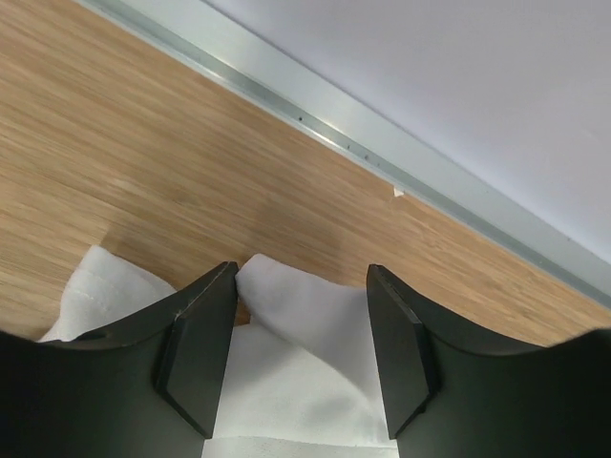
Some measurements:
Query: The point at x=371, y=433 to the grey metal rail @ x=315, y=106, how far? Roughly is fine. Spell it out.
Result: Sixteen centimetres.
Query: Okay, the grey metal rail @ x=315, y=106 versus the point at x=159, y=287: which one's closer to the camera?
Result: The point at x=159, y=287.
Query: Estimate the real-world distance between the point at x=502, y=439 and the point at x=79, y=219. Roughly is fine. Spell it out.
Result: Fifteen centimetres.
